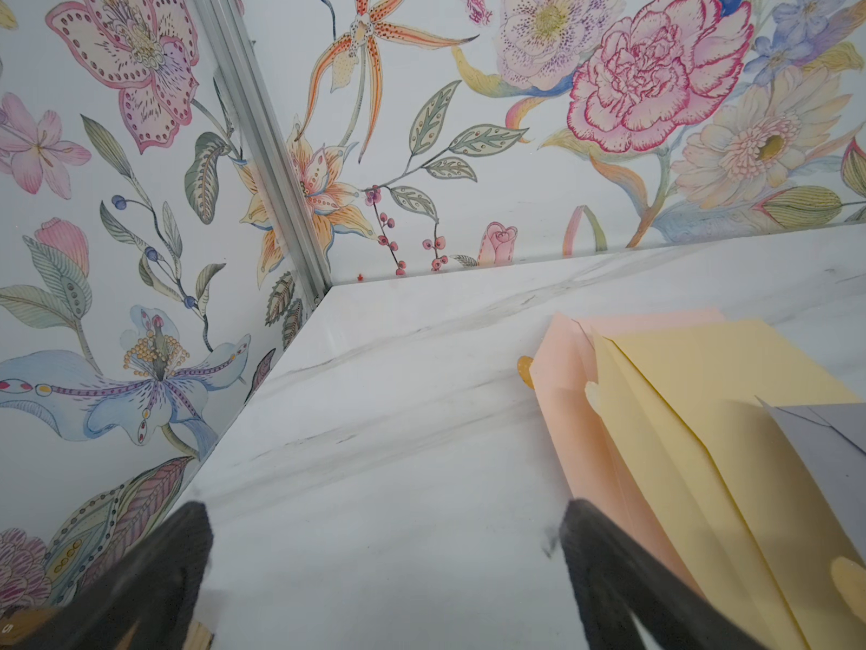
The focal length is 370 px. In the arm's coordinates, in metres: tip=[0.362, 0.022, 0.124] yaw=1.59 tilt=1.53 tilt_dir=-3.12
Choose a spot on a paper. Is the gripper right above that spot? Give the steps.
Paper: at (730, 491)
Going straight down, the gripper lands: below the picture
Offset right in the picture ≈ 0.153 m
Offset up in the picture ≈ 0.063 m
Picture right, in the arm's axes = (cos(yaw), sin(yaw)) = (cos(1.59), sin(1.59)) = (-0.019, 1.000)
Picture up, in the arm's axes = (-sin(yaw), cos(yaw)) = (-1.000, -0.019)
Move = offset right · picture right + offset up · picture up = 0.153 · (-0.019, 1.000) + 0.063 · (-1.000, -0.019) = (-0.066, 0.152) m
Target = tip + move = (0.362, 0.022) + (-0.066, 0.152) = (0.296, 0.174) m
Length of the move = √((-0.066)² + 0.152²) = 0.166 m
Lined up (within 0.02 m)? 0.166 ≥ 0.02, so no
